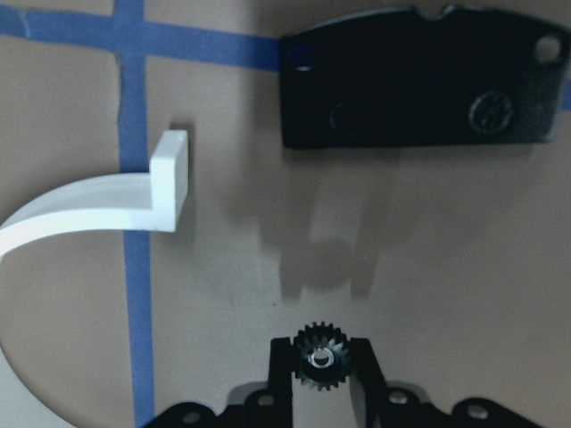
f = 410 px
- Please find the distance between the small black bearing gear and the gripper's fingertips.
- About 0.8 inches.
